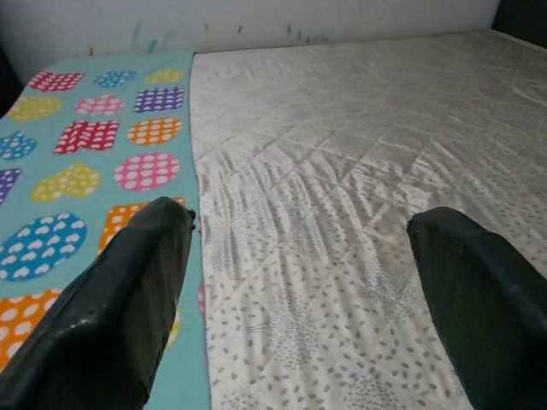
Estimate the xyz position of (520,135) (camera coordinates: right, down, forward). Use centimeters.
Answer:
(56.4, -15.3, 79.6)

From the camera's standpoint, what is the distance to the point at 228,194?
655 millimetres

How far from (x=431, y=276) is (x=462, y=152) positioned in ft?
2.479

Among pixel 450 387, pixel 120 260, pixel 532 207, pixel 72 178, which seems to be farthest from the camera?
pixel 72 178

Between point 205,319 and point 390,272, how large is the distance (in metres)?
0.267

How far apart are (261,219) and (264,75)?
66.0cm

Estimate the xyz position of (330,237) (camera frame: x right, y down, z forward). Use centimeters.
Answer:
(9.1, 5.6, 56.2)

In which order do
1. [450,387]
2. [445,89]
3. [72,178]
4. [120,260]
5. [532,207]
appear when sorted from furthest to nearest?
1. [445,89]
2. [72,178]
3. [532,207]
4. [450,387]
5. [120,260]

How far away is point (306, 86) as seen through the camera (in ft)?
3.380

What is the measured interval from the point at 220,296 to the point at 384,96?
0.750m

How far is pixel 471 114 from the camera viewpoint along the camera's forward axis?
87.6 cm

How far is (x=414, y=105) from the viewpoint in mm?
922

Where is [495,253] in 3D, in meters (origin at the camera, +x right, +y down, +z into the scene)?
(0.046, 0.011, 0.072)

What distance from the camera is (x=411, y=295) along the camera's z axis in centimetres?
47.5

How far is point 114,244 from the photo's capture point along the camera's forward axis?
7.2 centimetres

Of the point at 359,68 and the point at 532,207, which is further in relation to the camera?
the point at 359,68

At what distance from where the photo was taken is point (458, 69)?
1116 millimetres

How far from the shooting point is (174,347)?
0.427 meters

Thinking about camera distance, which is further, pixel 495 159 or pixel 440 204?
pixel 495 159

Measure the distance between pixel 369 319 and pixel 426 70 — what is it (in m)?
0.949

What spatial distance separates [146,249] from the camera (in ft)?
0.232
